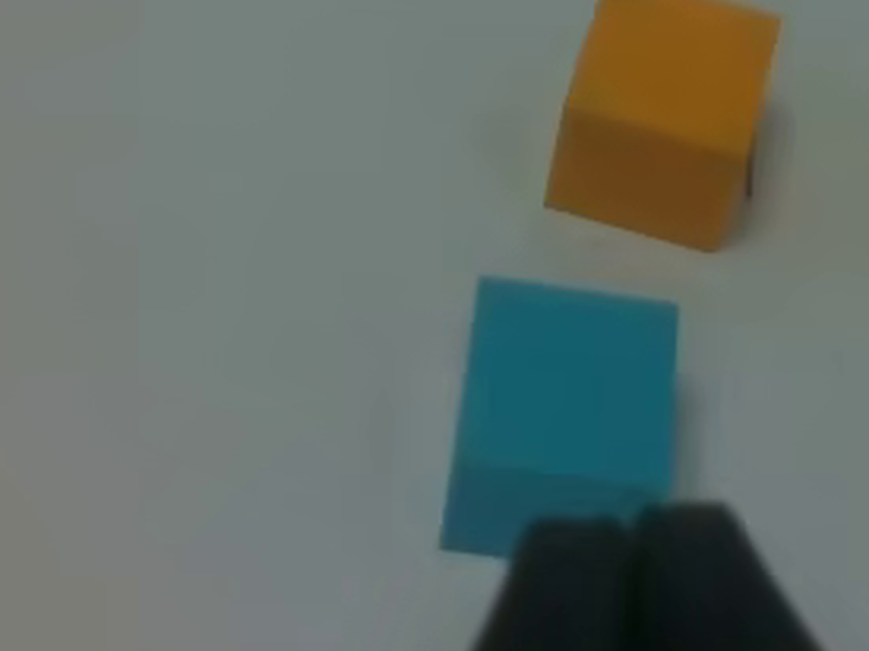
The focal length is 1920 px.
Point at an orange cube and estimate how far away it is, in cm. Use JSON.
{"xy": [665, 102], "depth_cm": 40.2}
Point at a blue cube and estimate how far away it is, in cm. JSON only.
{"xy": [567, 412], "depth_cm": 35.6}
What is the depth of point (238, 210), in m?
0.418
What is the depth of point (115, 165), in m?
0.421
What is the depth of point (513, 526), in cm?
36.7
